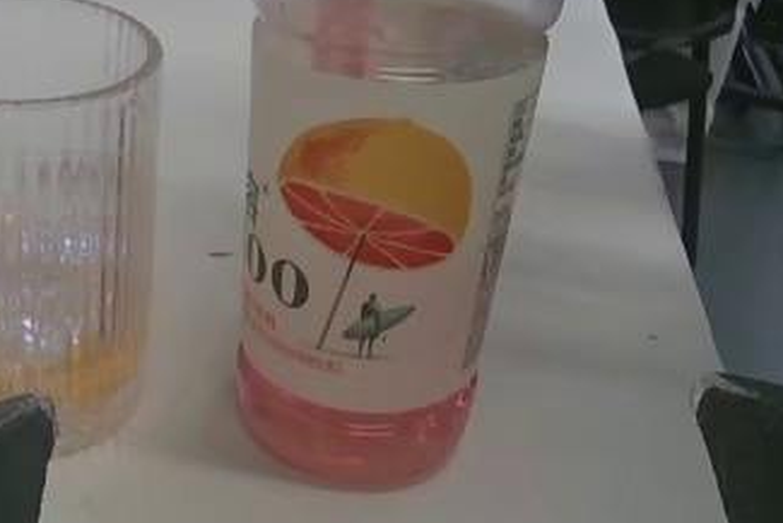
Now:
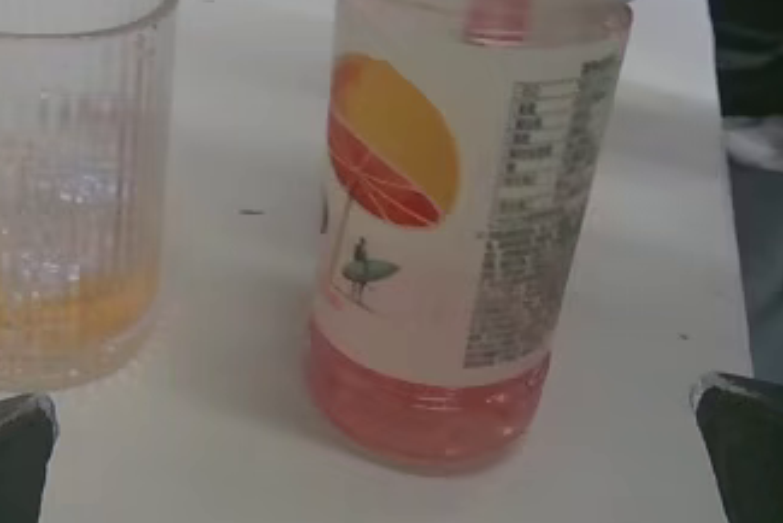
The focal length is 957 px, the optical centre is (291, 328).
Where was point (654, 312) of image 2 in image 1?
[621, 316]
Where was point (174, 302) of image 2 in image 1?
[160, 353]
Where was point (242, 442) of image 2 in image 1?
[256, 490]
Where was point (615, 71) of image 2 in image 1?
moved
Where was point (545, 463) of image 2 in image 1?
[552, 477]
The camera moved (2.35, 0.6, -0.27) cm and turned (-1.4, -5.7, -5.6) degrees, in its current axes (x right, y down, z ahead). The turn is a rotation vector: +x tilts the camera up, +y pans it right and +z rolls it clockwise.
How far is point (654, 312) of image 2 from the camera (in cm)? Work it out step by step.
Same point in image 1: (621, 316)
Lens distortion: small
Without the rotation = (621, 316) rotated by (1.4, 5.7, 5.6) degrees = (732, 330)
Disparity in x = 732 - 654 = 78 px
Pixels from centre = 732 - 291 = 441 px
Depth = (focal length * move right - pixels from centre * move ahead) / disparity = (957 * 2.35 - 441 * (-0.27)) / 78 = (2248.95 - (-119.07)) / 78 = 2368.02 / 78 = 30.4 cm
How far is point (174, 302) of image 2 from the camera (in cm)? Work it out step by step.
Same point in image 1: (160, 353)
Lens distortion: small
Without the rotation = (160, 353) rotated by (1.4, 5.7, 5.6) degrees = (255, 321)
Disparity in x = 255 - 174 = 81 px
Pixels from centre = 255 - 291 = -36 px
Depth = (focal length * move right - pixels from centre * move ahead) / disparity = (957 * 2.35 - (-36) * (-0.27)) / 81 = (2248.95 - 9.72) / 81 = 2239.23 / 81 = 27.6 cm
